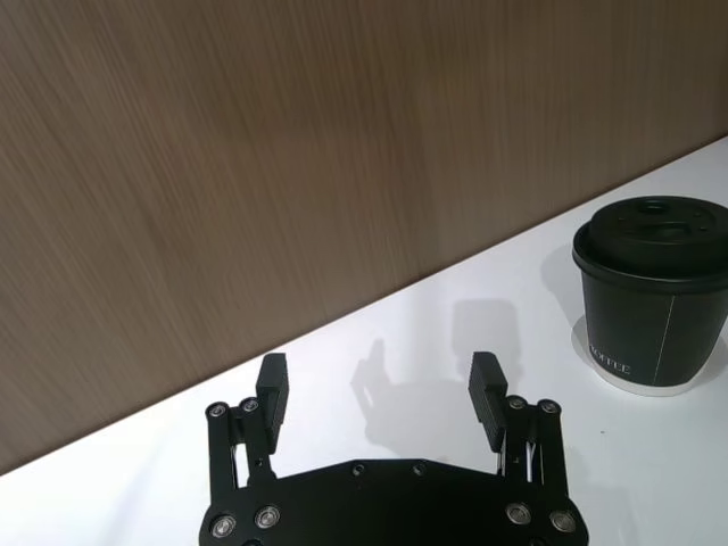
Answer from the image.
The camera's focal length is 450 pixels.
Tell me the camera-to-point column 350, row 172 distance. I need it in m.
approx. 0.382 m
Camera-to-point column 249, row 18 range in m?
approx. 0.305 m
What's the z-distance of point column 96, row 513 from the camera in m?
approx. 0.297 m
